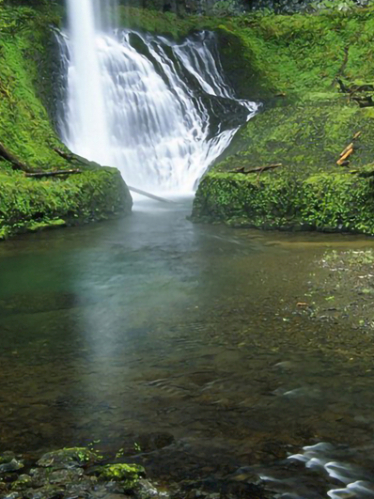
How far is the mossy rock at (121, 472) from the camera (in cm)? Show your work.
Endpoints: (98, 472), (145, 472)
True size: about 29.9 cm
Size in the image = 145 - 98 = 47 px
Focal length: about 620 px
Depth = focal length * true size / size in the image = 620 * 29.9 / 47 = 394.4 cm
